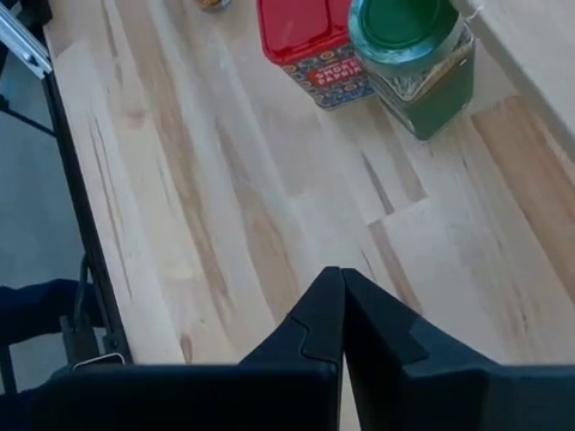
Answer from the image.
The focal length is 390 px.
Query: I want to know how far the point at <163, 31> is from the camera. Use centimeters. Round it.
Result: 35 cm
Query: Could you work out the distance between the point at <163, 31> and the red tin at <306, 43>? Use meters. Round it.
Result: 0.21 m
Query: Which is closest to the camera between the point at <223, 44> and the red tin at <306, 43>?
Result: the red tin at <306, 43>
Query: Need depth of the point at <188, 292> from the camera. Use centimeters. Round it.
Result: 31 cm
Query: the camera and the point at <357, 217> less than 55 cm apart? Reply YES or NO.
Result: YES
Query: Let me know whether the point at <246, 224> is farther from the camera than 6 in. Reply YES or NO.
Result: YES
